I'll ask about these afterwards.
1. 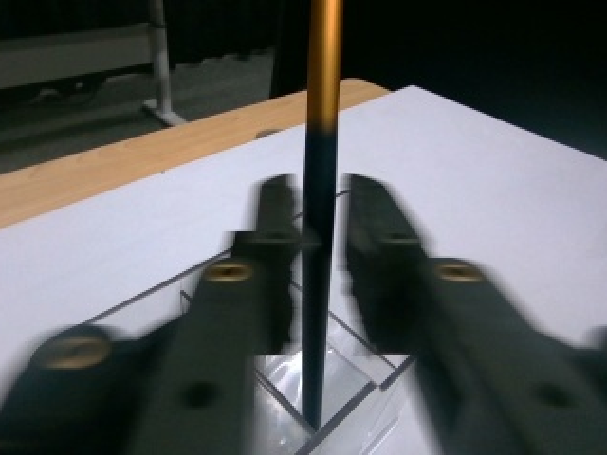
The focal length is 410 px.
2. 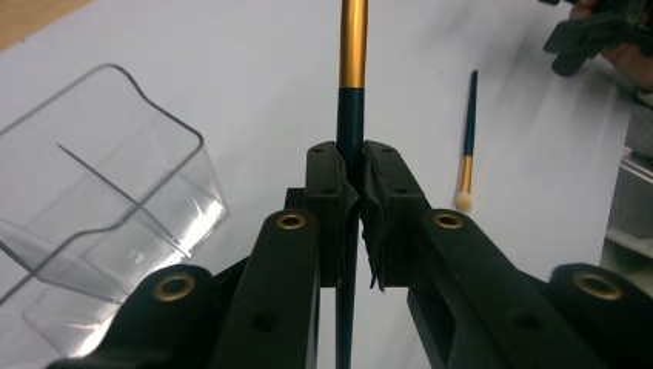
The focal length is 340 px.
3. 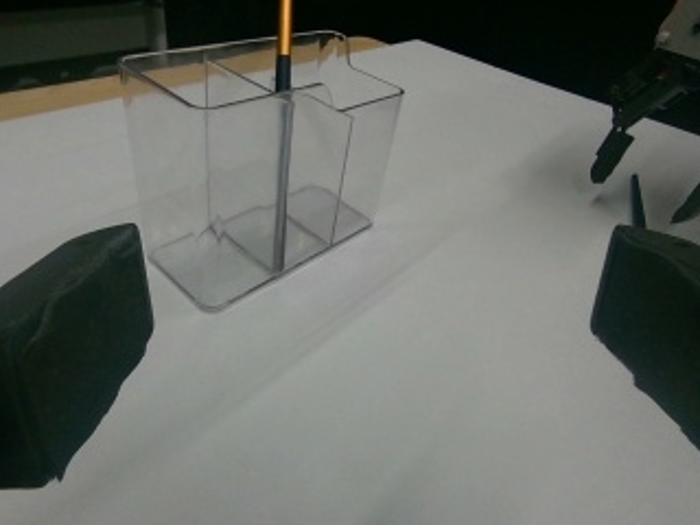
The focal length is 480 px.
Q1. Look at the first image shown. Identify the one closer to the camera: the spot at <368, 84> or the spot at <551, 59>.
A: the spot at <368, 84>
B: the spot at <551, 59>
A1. A

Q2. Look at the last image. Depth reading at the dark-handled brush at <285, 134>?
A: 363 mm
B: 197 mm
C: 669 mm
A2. B

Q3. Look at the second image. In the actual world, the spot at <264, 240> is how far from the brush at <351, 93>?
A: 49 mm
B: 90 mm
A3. A

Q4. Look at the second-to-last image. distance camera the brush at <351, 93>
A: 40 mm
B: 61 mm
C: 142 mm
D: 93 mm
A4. D

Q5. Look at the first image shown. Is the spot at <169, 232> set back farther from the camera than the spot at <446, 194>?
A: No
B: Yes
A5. A

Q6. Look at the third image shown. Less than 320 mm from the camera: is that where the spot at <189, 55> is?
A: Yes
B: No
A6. A

